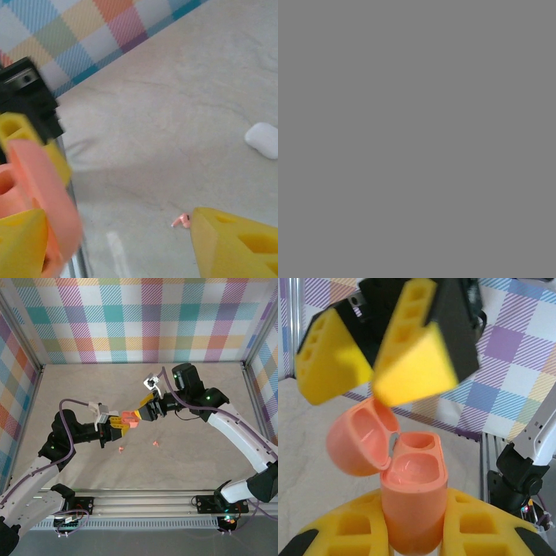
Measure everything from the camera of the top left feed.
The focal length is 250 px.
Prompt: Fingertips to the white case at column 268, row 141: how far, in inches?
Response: 14.2 inches

